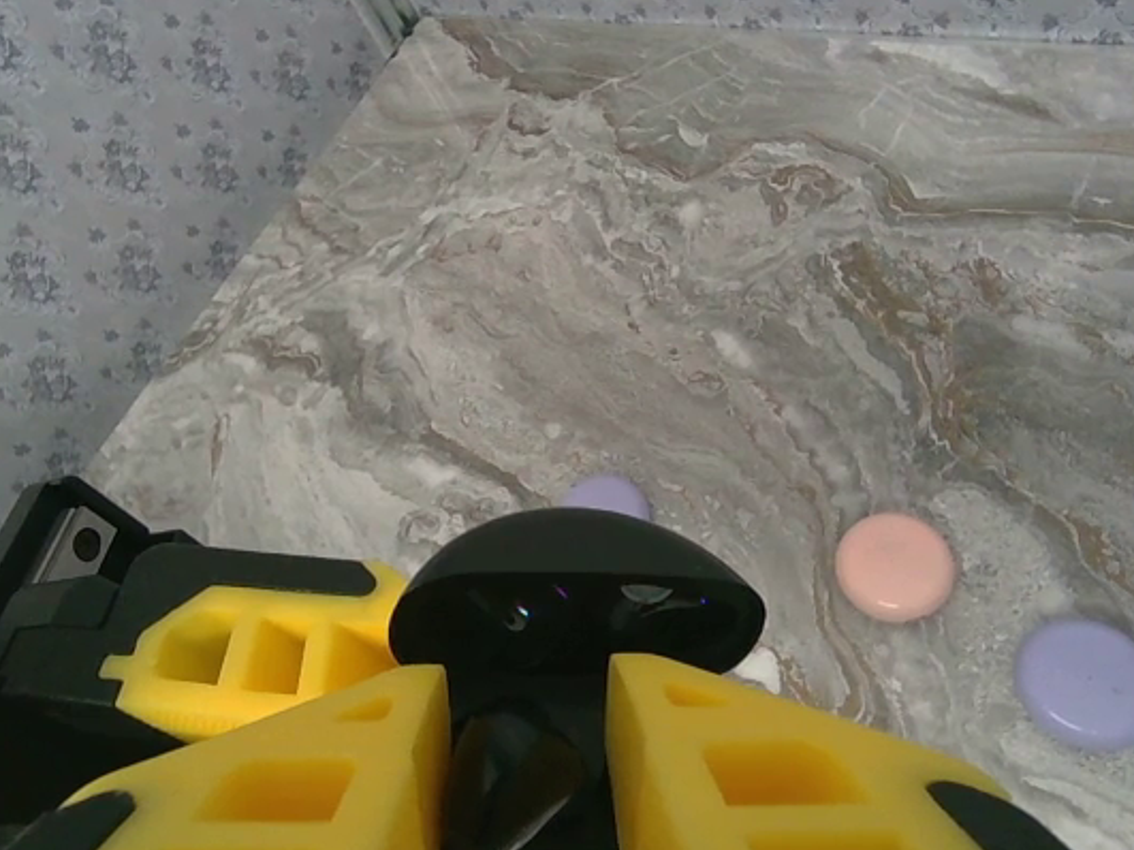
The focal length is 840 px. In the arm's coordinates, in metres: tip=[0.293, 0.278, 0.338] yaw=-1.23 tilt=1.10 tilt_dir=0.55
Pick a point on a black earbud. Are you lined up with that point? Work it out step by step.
Black earbud: at (509, 782)
Spot straight below the gripper: (529, 698)
Gap right in the image ≈ 0.000 m
Gap up in the image ≈ -0.009 m
Image right, in the arm's axes = (cos(yaw), sin(yaw)) = (cos(-1.23), sin(-1.23)) = (0.334, -0.942)
Image up, in the arm's axes = (-sin(yaw), cos(yaw)) = (0.942, 0.334)
Move = gap right * image right + gap up * image up = 0.000 * (0.334, -0.942) + (-0.009) * (0.942, 0.334) = (-0.008, -0.003) m
New position = tip + move = (0.293, 0.278) + (-0.008, -0.003) = (0.285, 0.275) m
Distance to move = sqrt((-0.008)^2 + (-0.003)^2) = 0.009 m
Lined up (within 0.02 m)? 0.009 < 0.02, so yes
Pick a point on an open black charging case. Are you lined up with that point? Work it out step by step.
Open black charging case: at (579, 596)
Spot straight below the gripper: (529, 698)
Gap right in the image ≈ 0.005 m
Gap up in the image ≈ 0.012 m
Image right, in the arm's axes = (cos(yaw), sin(yaw)) = (cos(-1.23), sin(-1.23)) = (0.334, -0.942)
Image up, in the arm's axes = (-sin(yaw), cos(yaw)) = (0.942, 0.334)
Move = gap right * image right + gap up * image up = 0.005 * (0.334, -0.942) + 0.012 * (0.942, 0.334) = (0.013, -0.001) m
New position = tip + move = (0.293, 0.278) + (0.013, -0.001) = (0.306, 0.277) m
Distance to move = sqrt(0.013^2 + (-0.001)^2) = 0.013 m
Lined up (within 0.02 m)? 0.013 < 0.02, so yes
